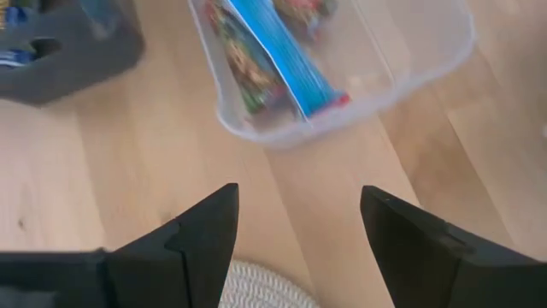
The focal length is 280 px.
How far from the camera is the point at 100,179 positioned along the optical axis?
22.5cm

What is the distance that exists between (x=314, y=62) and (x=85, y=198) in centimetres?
21.7

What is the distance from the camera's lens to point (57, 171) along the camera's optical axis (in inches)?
8.98

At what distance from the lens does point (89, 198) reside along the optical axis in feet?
0.730

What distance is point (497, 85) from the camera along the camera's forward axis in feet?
0.704

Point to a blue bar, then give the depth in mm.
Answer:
(286, 55), 201 mm

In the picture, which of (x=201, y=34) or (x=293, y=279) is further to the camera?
(x=201, y=34)

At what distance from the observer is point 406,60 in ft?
0.734

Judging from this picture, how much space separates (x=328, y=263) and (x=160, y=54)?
0.727 ft

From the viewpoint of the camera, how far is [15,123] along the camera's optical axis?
0.238m

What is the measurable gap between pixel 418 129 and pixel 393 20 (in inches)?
3.78

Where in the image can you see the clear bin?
(359, 93)

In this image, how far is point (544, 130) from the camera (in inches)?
8.11

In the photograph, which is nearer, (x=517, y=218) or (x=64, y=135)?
(x=517, y=218)

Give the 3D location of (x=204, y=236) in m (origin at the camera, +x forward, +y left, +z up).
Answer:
(0.069, 0.017, -0.021)

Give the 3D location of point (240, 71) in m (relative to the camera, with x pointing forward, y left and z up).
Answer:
(0.212, 0.025, 0.063)

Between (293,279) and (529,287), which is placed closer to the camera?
(529,287)

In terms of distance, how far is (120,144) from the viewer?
0.751ft

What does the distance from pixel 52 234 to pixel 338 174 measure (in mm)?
232
